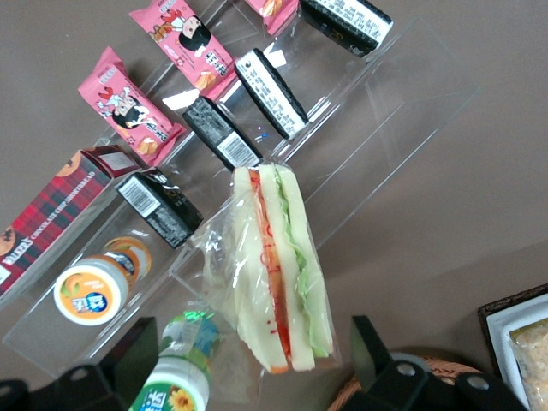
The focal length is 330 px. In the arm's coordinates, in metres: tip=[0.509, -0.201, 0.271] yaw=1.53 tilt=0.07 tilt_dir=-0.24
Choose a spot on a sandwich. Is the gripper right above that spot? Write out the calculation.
Sandwich: at (280, 295)
Spot straight below the gripper: (264, 272)
Offset right in the image ≈ 0.010 m
Offset up in the image ≈ -0.014 m
Image right, in the arm's axes = (cos(yaw), sin(yaw)) = (cos(1.53), sin(1.53)) = (0.041, 0.999)
Image up, in the arm's axes = (-sin(yaw), cos(yaw)) = (-0.999, 0.041)
Move = offset right × image right + offset up × image up = 0.010 × (0.041, 0.999) + (-0.014) × (-0.999, 0.041) = (0.014, 0.009) m
Goal = tip + move = (0.509, -0.201) + (0.014, 0.009) = (0.523, -0.192) m
Length of the move = √(0.014² + 0.009²) = 0.017 m
Lined up (within 0.02 m)? 0.017 < 0.02, so yes
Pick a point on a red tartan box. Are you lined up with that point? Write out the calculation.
Red tartan box: at (92, 171)
Spot straight below the gripper: (264, 272)
Offset right in the image ≈ -0.166 m
Offset up in the image ≈ 0.057 m
Image right, in the arm's axes = (cos(yaw), sin(yaw)) = (cos(1.53), sin(1.53)) = (0.041, 0.999)
Image up, in the arm's axes = (-sin(yaw), cos(yaw)) = (-0.999, 0.041)
Move = offset right × image right + offset up × image up = -0.166 × (0.041, 0.999) + 0.057 × (-0.999, 0.041) = (-0.064, -0.163) m
Goal = tip + move = (0.509, -0.201) + (-0.064, -0.163) = (0.445, -0.364) m
Length of the move = √((-0.064)² + (-0.163)²) = 0.175 m
Lined up (within 0.02 m)? 0.175 ≥ 0.02, so no
